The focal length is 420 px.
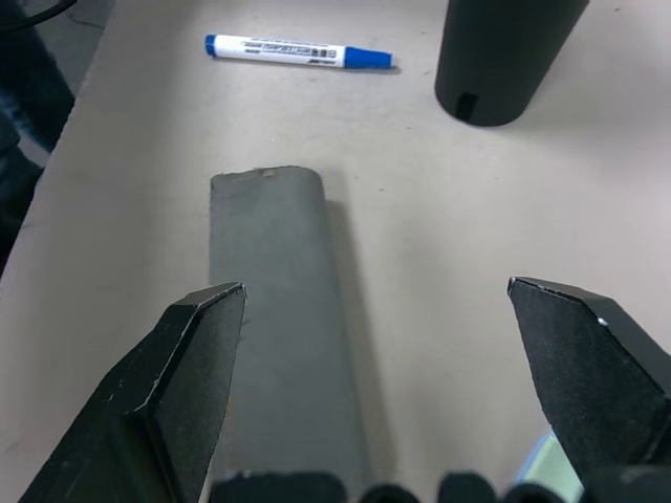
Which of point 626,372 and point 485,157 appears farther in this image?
point 485,157

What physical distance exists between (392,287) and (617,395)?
102 mm

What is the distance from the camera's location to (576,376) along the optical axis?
7.4 cm

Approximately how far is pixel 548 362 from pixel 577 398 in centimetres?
1.1

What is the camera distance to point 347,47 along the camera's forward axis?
0.218 m

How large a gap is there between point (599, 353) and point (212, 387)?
0.068 m

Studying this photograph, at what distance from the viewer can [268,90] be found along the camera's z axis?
0.700 ft

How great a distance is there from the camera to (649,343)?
0.065 m

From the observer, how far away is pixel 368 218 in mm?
180

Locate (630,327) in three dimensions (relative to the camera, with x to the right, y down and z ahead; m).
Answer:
(0.050, 0.013, 0.068)

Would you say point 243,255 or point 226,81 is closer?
point 243,255

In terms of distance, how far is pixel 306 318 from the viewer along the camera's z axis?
0.139 m

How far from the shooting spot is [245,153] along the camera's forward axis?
0.195m

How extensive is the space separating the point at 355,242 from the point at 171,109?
11.8cm

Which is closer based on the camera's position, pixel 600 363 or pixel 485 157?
pixel 600 363

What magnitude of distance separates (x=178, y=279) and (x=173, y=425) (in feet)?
0.354

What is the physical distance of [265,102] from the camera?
21.0 centimetres

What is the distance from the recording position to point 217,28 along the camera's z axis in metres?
0.236

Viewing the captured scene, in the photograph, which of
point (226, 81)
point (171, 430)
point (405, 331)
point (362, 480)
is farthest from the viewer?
point (226, 81)

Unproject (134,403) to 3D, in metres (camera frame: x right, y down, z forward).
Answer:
(-0.027, 0.021, 0.057)

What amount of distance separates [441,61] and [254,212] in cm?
11.8

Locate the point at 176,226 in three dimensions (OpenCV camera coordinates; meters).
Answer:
(-0.065, -0.011, 0.174)

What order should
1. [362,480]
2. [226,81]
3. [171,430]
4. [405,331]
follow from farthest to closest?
[226,81], [405,331], [362,480], [171,430]
